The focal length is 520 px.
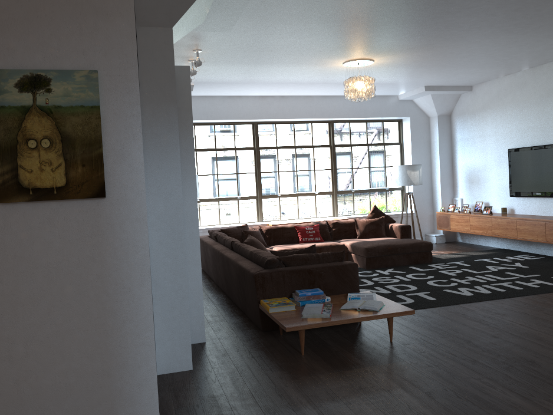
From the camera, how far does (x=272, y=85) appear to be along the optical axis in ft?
28.6

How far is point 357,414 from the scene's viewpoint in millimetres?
3037

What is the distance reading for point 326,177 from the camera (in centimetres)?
1042

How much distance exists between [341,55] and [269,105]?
307 cm

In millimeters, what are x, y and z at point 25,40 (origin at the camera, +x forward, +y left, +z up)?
(2408, 1152, 766)

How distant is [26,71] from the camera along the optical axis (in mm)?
2386

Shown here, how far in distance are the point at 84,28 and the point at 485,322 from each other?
408 centimetres

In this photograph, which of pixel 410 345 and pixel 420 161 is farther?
pixel 420 161

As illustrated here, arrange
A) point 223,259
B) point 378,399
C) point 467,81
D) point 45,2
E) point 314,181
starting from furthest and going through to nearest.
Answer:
1. point 314,181
2. point 467,81
3. point 223,259
4. point 378,399
5. point 45,2

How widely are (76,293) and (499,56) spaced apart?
22.4 feet

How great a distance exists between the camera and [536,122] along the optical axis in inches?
324

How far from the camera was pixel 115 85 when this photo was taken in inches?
99.2

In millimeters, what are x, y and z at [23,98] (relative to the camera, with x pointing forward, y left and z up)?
(2387, 1145, 494)

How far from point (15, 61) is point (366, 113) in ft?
27.8

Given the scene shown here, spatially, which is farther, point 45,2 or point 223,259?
point 223,259

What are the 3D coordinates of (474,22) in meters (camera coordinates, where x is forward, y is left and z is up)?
(5.58, -2.14, 2.00)

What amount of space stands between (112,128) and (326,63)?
5196 millimetres

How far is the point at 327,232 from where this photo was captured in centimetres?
899

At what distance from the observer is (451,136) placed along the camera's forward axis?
1043 centimetres

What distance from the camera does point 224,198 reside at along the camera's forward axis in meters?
9.87

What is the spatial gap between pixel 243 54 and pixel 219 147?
11.5 feet

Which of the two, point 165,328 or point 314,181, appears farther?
point 314,181

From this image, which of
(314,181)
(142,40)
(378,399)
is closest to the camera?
(378,399)
